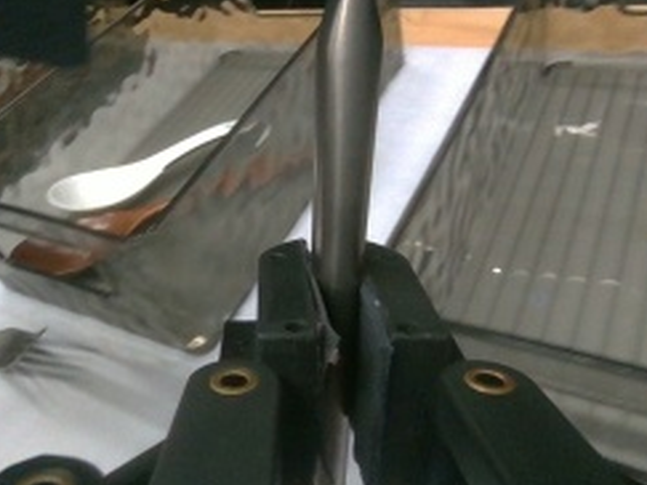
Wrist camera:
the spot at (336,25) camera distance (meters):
0.069
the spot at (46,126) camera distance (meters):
0.324
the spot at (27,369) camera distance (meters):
0.264
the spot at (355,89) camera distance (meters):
0.071
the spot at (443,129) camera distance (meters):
0.336
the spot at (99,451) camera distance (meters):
0.226
